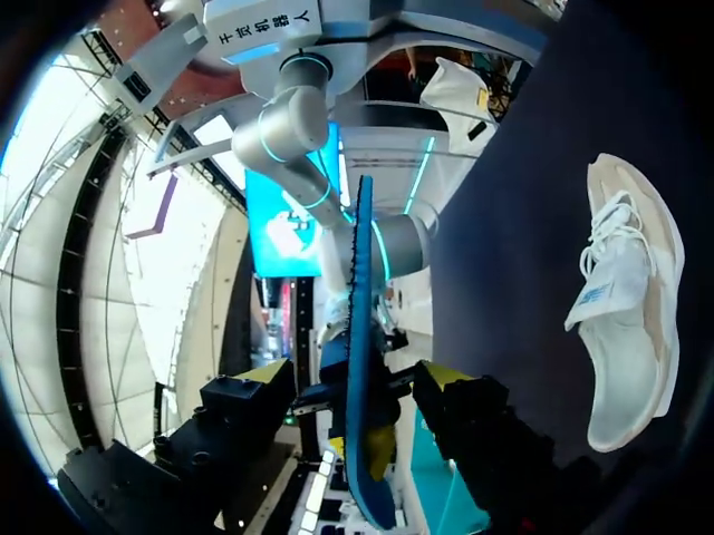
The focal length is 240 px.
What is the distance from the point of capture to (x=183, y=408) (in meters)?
3.85

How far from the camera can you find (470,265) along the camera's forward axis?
60.5 centimetres

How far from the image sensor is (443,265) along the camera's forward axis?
83.6 cm

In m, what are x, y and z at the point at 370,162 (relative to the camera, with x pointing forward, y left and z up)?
(3.586, -0.272, 1.829)

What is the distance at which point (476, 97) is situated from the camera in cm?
98.2

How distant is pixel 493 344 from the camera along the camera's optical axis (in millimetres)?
459

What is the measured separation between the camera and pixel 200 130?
2.06 meters

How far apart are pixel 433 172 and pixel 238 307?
5.59 metres

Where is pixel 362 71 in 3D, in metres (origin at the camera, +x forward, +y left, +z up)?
(0.446, -0.020, 0.521)

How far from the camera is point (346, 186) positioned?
13.892ft

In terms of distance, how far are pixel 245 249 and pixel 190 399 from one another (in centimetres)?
426.9

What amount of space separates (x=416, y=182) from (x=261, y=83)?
4.10 meters

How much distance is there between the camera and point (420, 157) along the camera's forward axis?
338.7cm

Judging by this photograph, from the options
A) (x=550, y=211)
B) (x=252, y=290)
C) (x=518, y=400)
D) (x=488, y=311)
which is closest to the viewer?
(x=550, y=211)

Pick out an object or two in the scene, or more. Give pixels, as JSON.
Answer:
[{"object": "insole", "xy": [359, 336]}]

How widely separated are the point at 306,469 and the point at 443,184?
8619 mm

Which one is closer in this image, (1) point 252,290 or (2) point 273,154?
(2) point 273,154

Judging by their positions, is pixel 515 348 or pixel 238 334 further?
pixel 238 334
